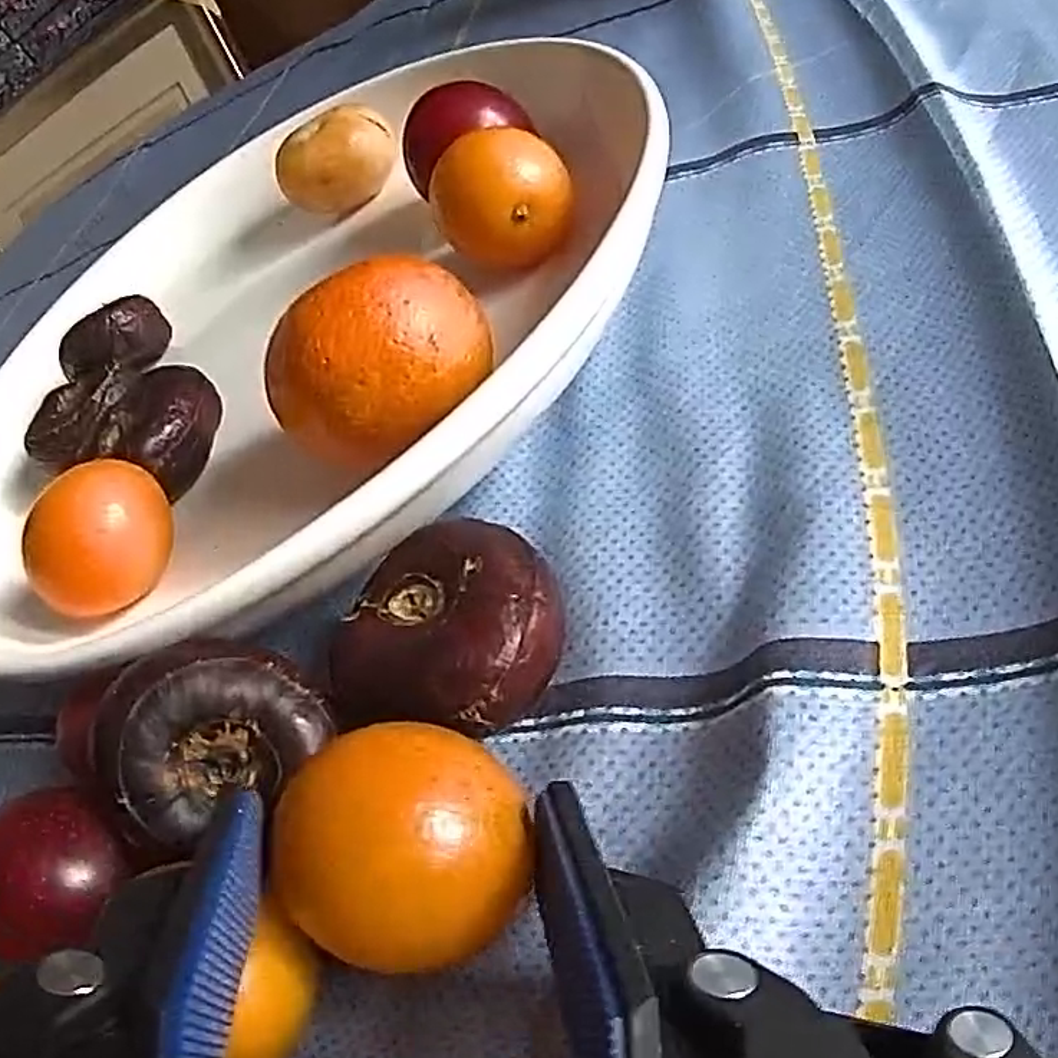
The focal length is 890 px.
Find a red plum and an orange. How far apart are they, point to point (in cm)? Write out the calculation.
Red plum: at (45, 872), depth: about 13.8 cm
Orange: at (404, 850), depth: about 10.8 cm
Gap in the image plane: about 6.4 cm
Depth gap = 13.8 - 10.8 = 3.0 cm
Total distance = sqrt(gap in the image plane^2 + depth gap^2) = sqrt(6.4^2 + 3.0^2) = 7.1 cm
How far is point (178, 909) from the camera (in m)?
0.092
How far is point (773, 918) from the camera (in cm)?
10.4
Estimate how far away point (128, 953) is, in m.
0.084
